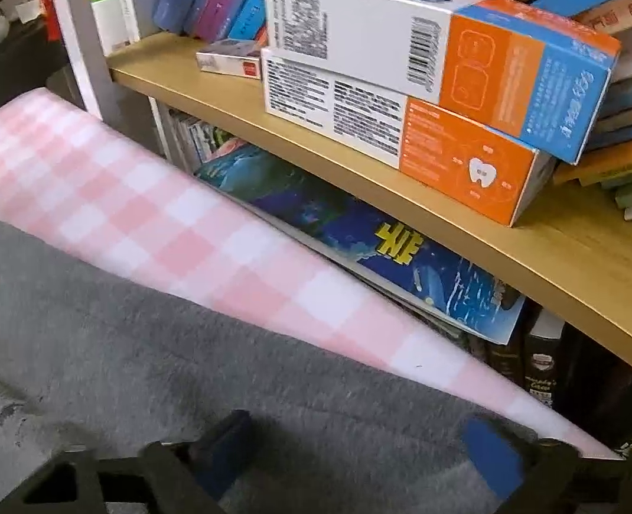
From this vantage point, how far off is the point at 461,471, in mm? Around 118 mm.
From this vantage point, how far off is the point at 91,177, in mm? Around 278 mm.
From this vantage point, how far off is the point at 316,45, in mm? Around 176 mm.
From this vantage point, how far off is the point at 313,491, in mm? Around 122 mm.
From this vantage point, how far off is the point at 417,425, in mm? Around 135 mm.
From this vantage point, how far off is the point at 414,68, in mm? Around 153 mm.
